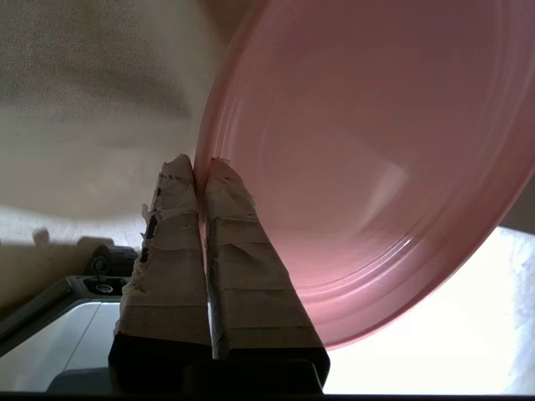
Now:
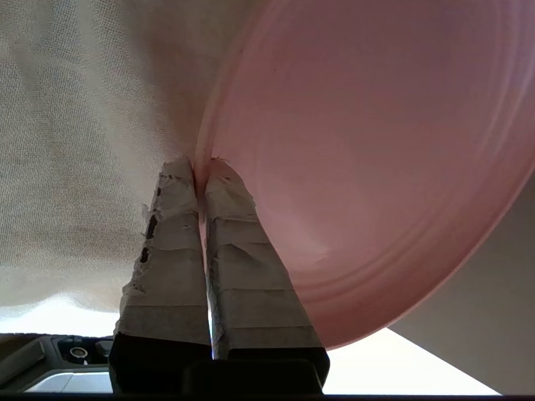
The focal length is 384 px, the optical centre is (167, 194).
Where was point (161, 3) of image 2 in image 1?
out of view
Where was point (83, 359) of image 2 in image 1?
[109, 293]
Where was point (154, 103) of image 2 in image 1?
out of view
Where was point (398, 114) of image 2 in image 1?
out of view
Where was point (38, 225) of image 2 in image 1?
[65, 56]
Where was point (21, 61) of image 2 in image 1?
out of view
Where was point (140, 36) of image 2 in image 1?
out of view
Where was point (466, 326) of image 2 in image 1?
hidden
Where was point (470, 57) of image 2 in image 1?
out of view
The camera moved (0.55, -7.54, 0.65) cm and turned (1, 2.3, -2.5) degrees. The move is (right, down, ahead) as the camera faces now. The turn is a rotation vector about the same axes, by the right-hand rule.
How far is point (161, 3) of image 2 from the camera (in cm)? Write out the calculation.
Same point in image 1: out of view, so can't triangulate
Depth ~ 14.3 cm
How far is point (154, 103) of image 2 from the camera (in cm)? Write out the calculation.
Same point in image 1: out of view, so can't triangulate
Depth ~ 15.7 cm
